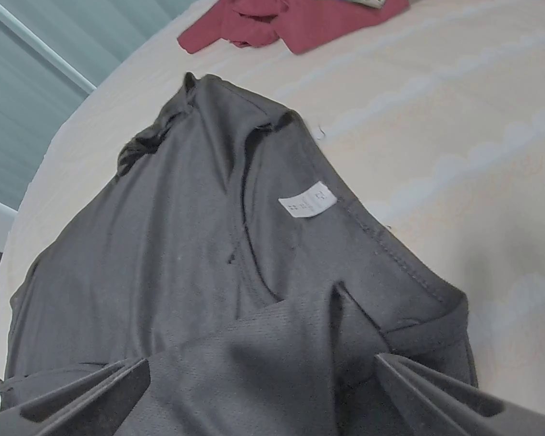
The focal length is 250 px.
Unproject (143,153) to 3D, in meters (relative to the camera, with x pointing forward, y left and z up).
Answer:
(0.285, 0.159, 0.082)

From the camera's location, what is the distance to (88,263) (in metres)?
0.24

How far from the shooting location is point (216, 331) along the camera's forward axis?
0.435 feet

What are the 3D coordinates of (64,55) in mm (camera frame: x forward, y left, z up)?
(1049, 1217, 1007)

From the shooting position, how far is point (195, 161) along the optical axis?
0.23 meters

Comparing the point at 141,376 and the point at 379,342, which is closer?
the point at 141,376

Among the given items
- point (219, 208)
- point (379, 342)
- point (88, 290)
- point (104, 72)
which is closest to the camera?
point (379, 342)

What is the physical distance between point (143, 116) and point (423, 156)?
16.79 inches

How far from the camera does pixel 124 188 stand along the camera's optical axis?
0.27m

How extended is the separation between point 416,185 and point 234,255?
12.0 centimetres

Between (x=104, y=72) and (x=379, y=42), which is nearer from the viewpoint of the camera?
(x=379, y=42)

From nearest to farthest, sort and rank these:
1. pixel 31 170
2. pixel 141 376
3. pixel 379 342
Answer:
1. pixel 141 376
2. pixel 379 342
3. pixel 31 170

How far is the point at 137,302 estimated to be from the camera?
17.4 cm

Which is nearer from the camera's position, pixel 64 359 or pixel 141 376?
pixel 141 376

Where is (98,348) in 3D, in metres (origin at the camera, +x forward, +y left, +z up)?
(0.174, 0.155, -0.115)

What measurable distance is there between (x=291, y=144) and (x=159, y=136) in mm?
180

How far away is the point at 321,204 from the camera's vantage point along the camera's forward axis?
153 mm

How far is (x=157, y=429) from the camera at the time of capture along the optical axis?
0.11 meters

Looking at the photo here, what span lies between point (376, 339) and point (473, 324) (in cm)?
4.6

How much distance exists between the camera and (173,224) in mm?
204

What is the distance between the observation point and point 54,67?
1.07 metres

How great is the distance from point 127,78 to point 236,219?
2.699ft

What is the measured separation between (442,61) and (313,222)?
17.5cm
